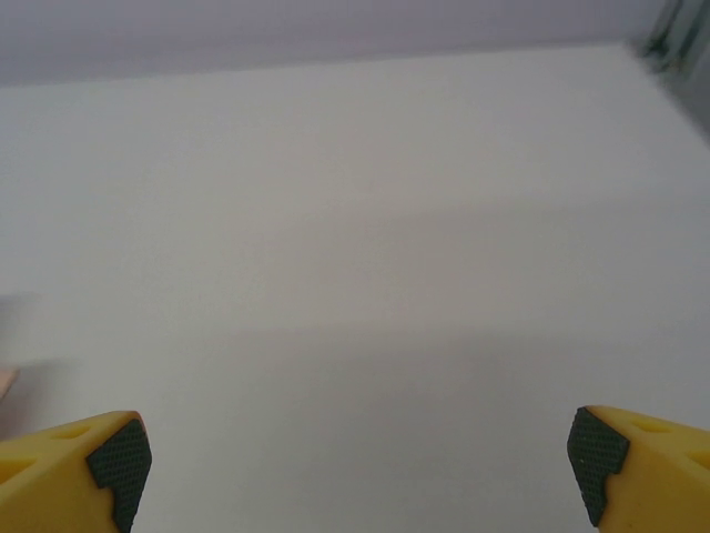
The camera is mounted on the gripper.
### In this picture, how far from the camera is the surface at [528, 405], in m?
I'd estimate 0.184 metres.

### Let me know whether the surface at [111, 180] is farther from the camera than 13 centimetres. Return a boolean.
True

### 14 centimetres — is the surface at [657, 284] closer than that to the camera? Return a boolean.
False

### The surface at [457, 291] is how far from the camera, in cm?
The surface at [457, 291] sits about 22.4 centimetres away.

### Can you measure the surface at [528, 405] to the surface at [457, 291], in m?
About 0.065 metres apart.

